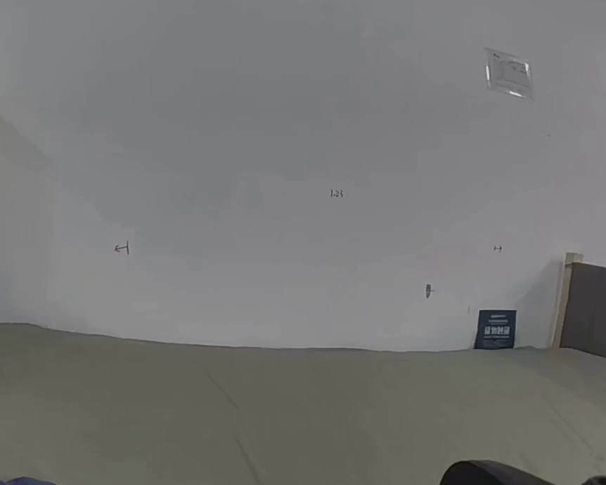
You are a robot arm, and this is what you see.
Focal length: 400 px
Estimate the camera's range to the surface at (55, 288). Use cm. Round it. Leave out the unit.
108
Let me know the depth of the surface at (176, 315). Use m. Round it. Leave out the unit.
1.15
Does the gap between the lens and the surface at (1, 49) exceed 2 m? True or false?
False
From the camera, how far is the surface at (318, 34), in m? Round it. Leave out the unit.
1.19
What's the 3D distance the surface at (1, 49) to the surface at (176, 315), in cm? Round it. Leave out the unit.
112
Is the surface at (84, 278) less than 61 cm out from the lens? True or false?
False
